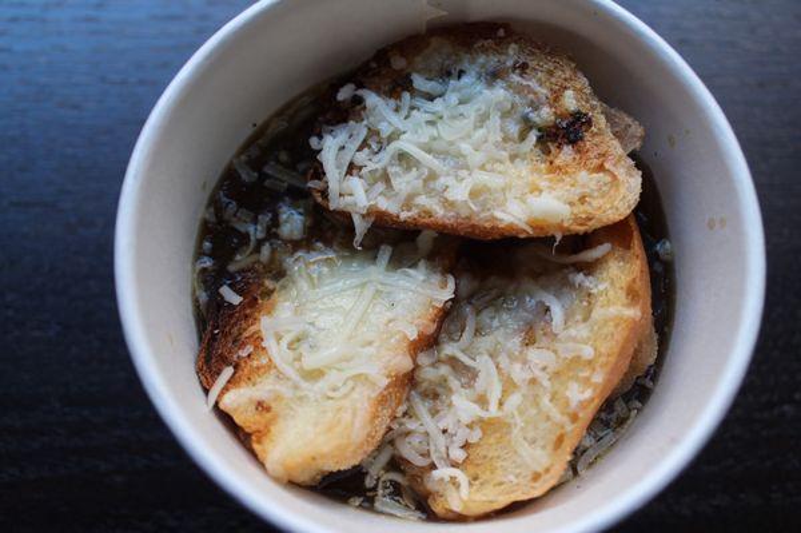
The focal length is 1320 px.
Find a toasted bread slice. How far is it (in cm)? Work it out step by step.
Pixel: (473, 139)
Opposite edges: (321, 126), (633, 163)
Apparent size = √((633 − 321)² + (163 − 126)²) = 314 px
Physical size ≈ 5.6 cm
Distance from the camera = focal length × physical size ÷ apparent size = 1320 × 5.6 ÷ 314 = 23.5 cm
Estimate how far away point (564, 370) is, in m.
0.228
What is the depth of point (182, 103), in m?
0.229
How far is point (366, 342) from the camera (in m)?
0.228
